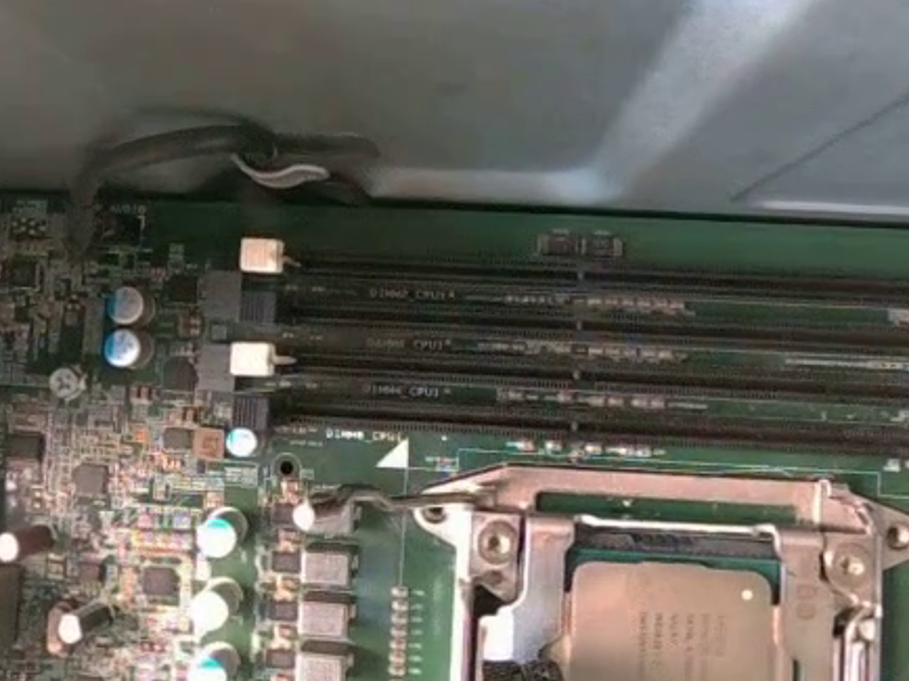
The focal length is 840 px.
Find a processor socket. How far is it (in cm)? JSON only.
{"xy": [713, 644], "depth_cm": 16.1}
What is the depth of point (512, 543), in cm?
16.5
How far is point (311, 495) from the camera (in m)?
0.173
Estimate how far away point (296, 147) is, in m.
0.155
